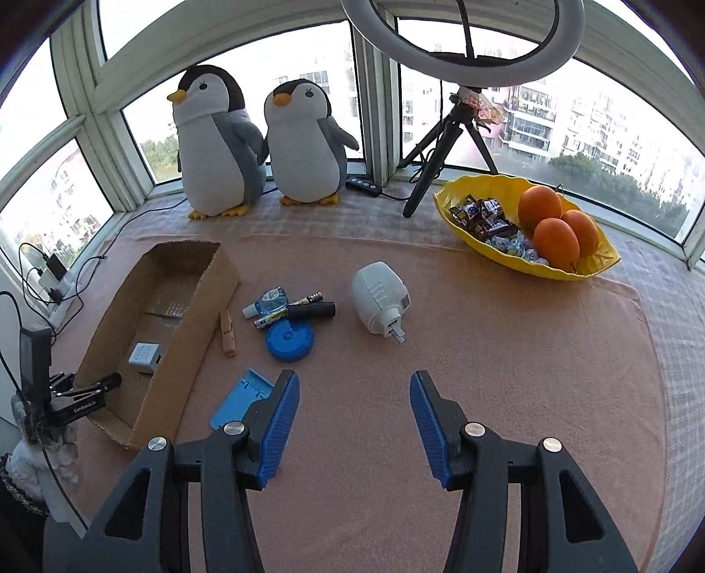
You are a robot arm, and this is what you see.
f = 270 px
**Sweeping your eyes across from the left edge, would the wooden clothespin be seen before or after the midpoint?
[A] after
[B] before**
B

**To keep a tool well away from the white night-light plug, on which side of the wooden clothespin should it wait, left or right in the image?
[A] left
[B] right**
A

